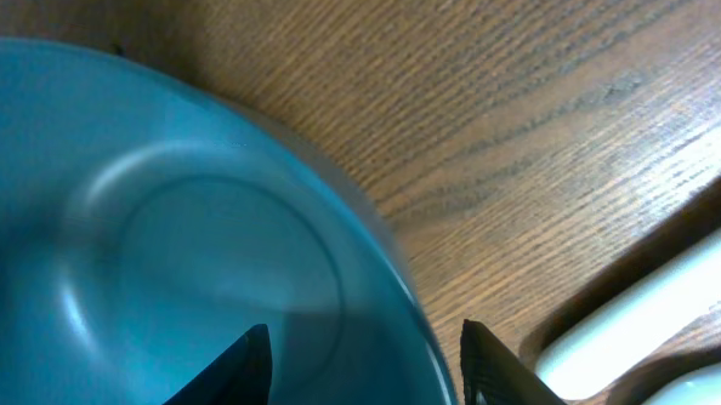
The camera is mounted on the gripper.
[request] What's the range from the camera to the spot at pixel [247, 78]?
[reply] 126 mm
[request] distance from camera to the spot at pixel [437, 171]?
[reply] 125 mm
[request] How far away does the spot at pixel [444, 193] sit from the point where this was shot?
[reply] 126 mm
[request] Looking at this photo, what's the depth of the spot at pixel [200, 152]?
[reply] 126 mm
[request] How distant is the spot at pixel [437, 171] from the spot at pixel [247, 78]?
[reply] 68 mm
[request] Say whether the spot at pixel [503, 127] is located less than 80 mm from the camera that shot this.
[reply] no
[request] what is distance of the spot at pixel [486, 24] to the camera
[reply] 111 mm
